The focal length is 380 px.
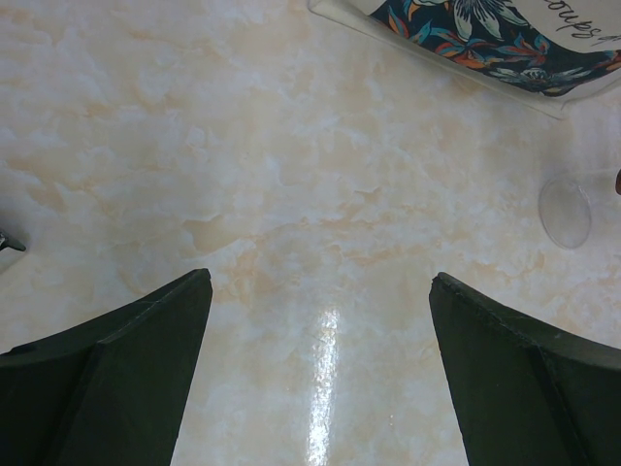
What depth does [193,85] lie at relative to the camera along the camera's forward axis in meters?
0.31

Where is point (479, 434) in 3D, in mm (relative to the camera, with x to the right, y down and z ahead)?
(45, 55, 102)

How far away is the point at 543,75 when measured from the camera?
33.9 cm

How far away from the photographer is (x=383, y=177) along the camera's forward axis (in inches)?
14.08

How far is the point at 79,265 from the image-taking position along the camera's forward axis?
26.1 cm

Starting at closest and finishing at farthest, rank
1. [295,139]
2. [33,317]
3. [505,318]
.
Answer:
[505,318], [33,317], [295,139]

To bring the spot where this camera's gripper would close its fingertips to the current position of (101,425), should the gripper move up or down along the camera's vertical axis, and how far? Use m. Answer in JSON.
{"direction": "down", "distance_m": 0.020}

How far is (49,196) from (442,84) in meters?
0.37

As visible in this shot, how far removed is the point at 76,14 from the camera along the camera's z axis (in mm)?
285

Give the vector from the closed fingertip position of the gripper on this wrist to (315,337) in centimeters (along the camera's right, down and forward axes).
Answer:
(-0.1, 6.6, 16.3)

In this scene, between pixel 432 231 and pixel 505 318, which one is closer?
pixel 505 318

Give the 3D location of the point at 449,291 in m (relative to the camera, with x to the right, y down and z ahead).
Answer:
(0.045, 0.019, 0.126)

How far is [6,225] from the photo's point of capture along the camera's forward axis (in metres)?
0.25

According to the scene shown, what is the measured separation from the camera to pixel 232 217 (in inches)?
11.94

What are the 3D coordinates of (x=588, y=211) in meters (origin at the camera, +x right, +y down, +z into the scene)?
(0.328, -0.027, 0.450)

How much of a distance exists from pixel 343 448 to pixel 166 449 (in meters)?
0.24

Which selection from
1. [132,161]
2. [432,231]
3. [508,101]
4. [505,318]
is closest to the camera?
[505,318]

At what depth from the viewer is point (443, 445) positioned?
1.107 feet

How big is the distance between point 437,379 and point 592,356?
0.30m

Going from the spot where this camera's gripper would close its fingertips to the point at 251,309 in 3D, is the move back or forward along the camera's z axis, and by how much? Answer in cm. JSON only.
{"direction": "forward", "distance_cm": 14.9}

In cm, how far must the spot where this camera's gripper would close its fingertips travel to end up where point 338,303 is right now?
17.9

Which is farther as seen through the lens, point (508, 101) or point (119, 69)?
point (508, 101)

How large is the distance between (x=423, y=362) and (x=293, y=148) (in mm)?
225

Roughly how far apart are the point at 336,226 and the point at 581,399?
0.28 metres

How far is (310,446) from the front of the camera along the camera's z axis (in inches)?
11.72

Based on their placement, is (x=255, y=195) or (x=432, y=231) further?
(x=432, y=231)

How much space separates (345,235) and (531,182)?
242 mm
